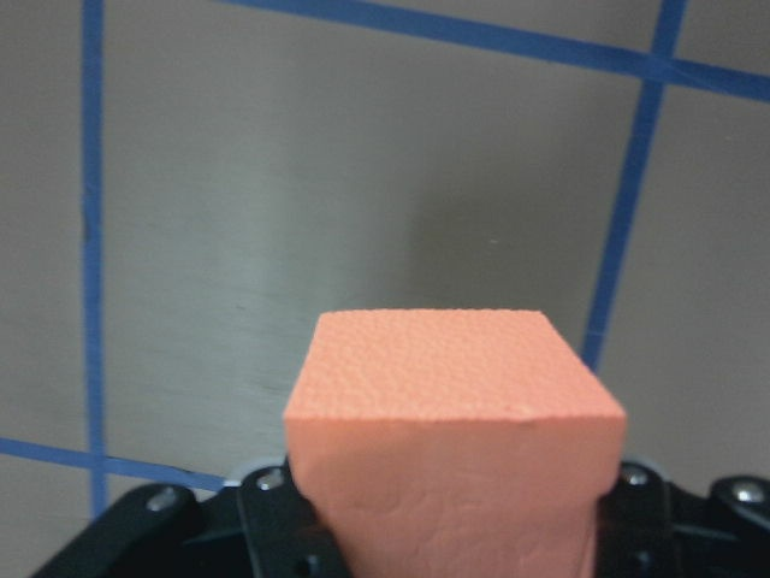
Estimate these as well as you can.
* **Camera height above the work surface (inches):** 10.0
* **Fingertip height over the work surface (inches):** 4.3
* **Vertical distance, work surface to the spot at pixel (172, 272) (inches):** 0.0
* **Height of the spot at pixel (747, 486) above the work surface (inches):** 6.3
